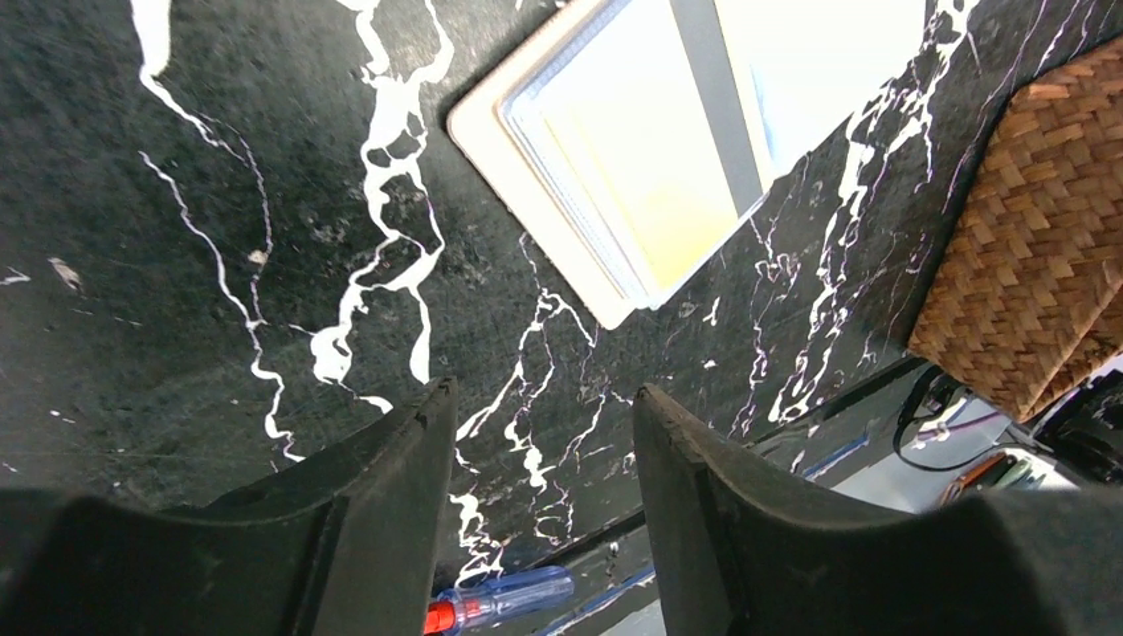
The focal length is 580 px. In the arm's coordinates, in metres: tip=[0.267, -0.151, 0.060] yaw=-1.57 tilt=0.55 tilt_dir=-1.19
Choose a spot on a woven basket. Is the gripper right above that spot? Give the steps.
Woven basket: pixel (1019, 325)
Where the gripper would land: (472, 299)
Gap right in the picture ≈ 0.293 m
Gap up in the picture ≈ -0.087 m
Picture right, in the arm's axes = (cos(yaw), sin(yaw)) = (cos(-1.57), sin(-1.57)) = (0.001, -1.000)
Picture up, in the arm's axes = (-sin(yaw), cos(yaw)) = (1.000, 0.001)
Move = gap right × picture right + gap up × picture up = 0.293 × (0.001, -1.000) + (-0.087) × (1.000, 0.001) = (-0.087, -0.293) m
Goal = tip + move = (0.267, -0.151) + (-0.087, -0.293) = (0.180, -0.444) m
Length of the move = √((-0.087)² + (-0.293)²) = 0.306 m
Lined up (within 0.02 m)? 0.306 ≥ 0.02, so no
